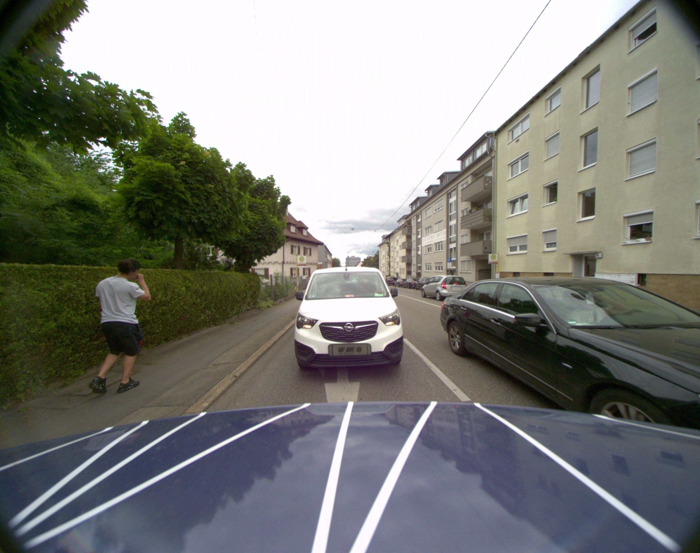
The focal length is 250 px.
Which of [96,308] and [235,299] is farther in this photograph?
[235,299]

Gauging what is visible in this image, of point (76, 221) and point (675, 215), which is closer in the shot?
point (76, 221)

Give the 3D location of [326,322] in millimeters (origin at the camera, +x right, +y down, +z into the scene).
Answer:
(-379, 651, 3691)

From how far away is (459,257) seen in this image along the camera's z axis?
27623 millimetres

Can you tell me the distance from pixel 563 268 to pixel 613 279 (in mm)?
2804

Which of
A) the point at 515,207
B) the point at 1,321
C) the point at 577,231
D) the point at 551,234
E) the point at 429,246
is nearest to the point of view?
the point at 1,321

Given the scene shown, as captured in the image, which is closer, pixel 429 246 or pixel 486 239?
pixel 486 239

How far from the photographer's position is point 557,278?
49.0 feet

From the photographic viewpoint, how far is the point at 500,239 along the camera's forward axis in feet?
66.6

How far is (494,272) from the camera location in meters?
21.2

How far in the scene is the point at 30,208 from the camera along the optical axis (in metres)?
6.52

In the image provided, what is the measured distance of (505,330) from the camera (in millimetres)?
3070

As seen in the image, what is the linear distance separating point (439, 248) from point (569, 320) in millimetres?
31960

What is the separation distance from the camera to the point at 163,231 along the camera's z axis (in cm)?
523

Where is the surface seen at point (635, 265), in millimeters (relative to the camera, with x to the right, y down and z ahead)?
(12632, -621, 10937)

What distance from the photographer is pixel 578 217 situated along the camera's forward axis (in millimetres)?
13578

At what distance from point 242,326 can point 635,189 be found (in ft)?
56.7

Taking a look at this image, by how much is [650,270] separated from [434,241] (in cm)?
2530

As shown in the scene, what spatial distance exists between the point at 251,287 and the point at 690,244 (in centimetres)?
1675

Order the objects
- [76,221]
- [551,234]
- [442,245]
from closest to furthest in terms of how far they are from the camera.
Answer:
[76,221], [551,234], [442,245]

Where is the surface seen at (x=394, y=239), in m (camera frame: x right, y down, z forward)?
(10.93, -9.90, 61.85)

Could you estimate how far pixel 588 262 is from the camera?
14076 mm

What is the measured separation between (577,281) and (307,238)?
1106 inches
